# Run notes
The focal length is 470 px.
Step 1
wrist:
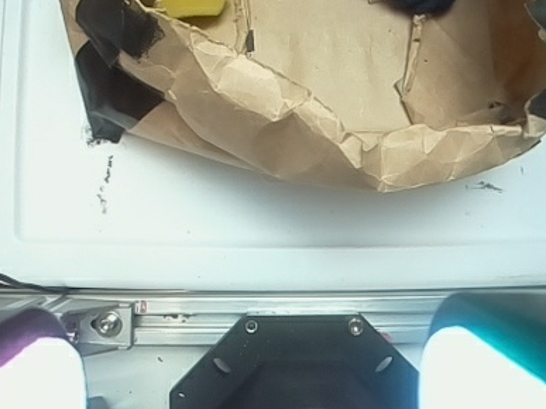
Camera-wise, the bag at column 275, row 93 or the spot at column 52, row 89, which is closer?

bag at column 275, row 93

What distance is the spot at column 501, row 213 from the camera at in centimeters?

29.8

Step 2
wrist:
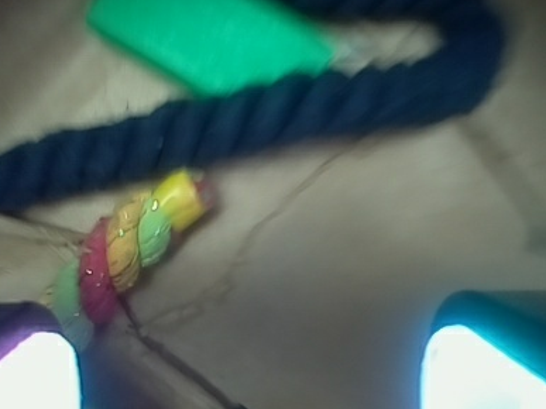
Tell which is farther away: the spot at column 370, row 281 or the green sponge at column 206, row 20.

spot at column 370, row 281

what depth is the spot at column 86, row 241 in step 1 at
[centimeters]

28.5

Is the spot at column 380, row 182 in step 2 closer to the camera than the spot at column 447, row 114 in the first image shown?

yep

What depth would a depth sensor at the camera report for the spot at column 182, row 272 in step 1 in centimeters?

28.8

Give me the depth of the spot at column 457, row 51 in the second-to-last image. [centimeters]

29.4

